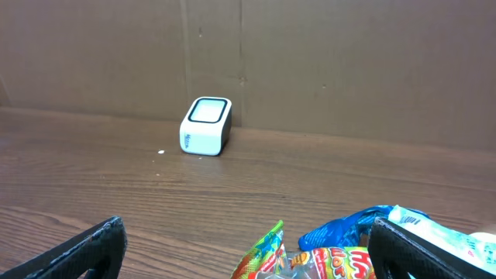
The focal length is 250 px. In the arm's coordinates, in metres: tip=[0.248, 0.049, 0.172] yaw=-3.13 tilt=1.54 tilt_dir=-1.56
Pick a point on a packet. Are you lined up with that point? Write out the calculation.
Packet: pixel (331, 263)
Where the gripper would land if it went straight down: below the image
Error right in the image ≈ 0.083 m
Error up in the image ≈ 0.096 m
Image right, in the arm's axes = (cos(yaw), sin(yaw)) = (cos(-3.13), sin(-3.13)) = (-1.000, -0.012)
Image up, in the arm's axes = (-sin(yaw), cos(yaw)) = (0.012, -1.000)
Move = error right × image right + error up × image up = 0.083 × (-1.000, -0.012) + 0.096 × (0.012, -1.000) = (-0.082, -0.097) m
Goal = tip + move = (0.248, 0.049) + (-0.082, -0.097) = (0.166, -0.048) m
Distance to move = √((-0.082)² + (-0.097)²) = 0.127 m
Lined up (within 0.02 m)? 0.127 ≥ 0.02, so no
